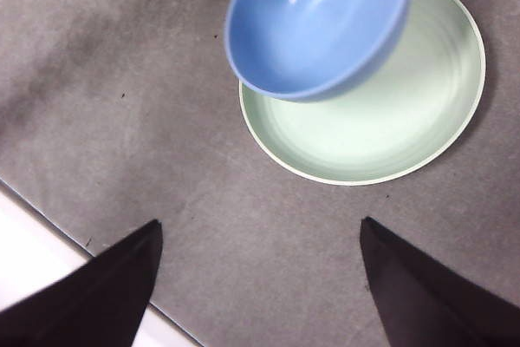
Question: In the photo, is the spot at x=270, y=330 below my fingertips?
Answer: Yes.

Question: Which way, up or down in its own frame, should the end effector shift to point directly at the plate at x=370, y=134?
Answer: Down.

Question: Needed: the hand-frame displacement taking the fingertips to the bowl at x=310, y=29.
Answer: Right by 1.5 in; up by 1.6 in; forward by 8.6 in.

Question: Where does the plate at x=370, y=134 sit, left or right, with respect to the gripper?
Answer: Right.

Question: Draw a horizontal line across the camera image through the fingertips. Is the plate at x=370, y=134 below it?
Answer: No.

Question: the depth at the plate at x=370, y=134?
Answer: Around 13.0 in.

